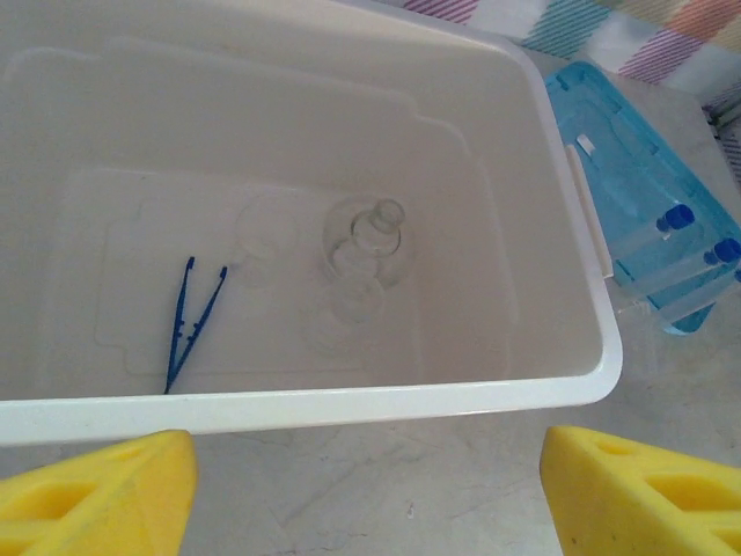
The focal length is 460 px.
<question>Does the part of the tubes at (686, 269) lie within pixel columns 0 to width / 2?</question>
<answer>no</answer>
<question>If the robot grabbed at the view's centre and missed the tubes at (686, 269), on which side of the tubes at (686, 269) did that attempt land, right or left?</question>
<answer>left</answer>
